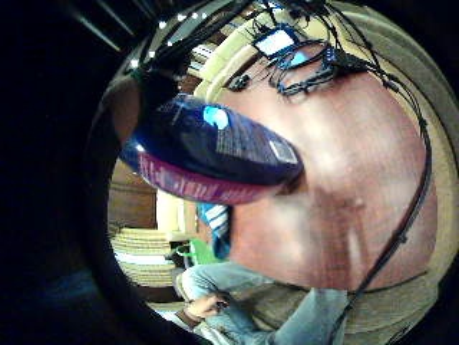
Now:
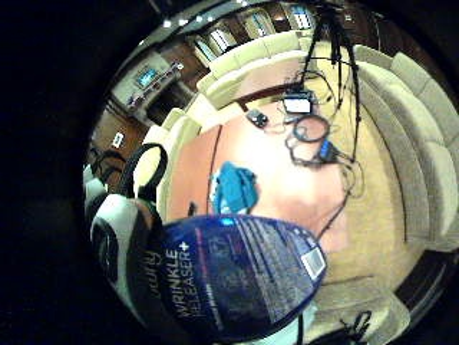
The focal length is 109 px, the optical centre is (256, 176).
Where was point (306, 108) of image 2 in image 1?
[287, 40]
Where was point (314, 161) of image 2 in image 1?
[322, 79]
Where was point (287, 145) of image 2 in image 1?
[272, 83]
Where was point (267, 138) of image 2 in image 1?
[252, 94]
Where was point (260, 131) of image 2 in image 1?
[244, 93]
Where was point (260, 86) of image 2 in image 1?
[244, 61]
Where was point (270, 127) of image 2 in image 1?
[252, 82]
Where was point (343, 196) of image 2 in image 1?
[406, 127]
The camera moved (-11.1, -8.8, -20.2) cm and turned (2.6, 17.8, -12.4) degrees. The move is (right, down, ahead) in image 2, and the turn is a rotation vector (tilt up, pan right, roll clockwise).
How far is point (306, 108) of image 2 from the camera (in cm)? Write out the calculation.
Match in image 1: (287, 40)
Lens distortion: too large to triangulate
Estimated depth ≈ 42.5 cm
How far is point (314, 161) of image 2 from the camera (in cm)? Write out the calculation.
Match in image 1: (322, 79)
Lens distortion: too large to triangulate
Estimated depth ≈ 37.2 cm
